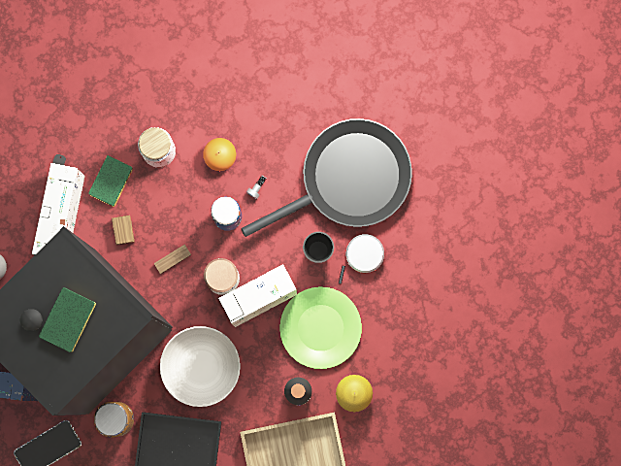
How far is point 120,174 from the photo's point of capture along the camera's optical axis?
15.092 ft

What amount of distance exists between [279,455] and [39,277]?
0.821 m

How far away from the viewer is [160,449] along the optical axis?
4.573 meters

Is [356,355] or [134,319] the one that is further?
[356,355]

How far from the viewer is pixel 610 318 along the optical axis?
4.600 m

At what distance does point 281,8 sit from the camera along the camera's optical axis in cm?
465.8

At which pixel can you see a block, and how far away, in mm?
[123, 230], 4590 mm

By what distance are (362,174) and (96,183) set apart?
23.23 inches

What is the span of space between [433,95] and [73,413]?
1.086 meters

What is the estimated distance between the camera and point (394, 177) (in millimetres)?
4623

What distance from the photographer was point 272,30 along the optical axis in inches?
183.24

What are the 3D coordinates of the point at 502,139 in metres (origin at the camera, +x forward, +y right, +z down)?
(4.634, 0.428, -0.209)

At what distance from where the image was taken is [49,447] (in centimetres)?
456.8

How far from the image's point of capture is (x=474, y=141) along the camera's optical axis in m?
4.633

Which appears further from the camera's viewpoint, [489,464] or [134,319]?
[489,464]

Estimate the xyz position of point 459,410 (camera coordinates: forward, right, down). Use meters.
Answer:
(4.583, 0.329, 0.391)

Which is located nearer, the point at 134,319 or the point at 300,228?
the point at 134,319

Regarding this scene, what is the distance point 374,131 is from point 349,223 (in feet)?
0.708

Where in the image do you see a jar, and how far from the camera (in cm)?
(114, 419), 443.6 cm
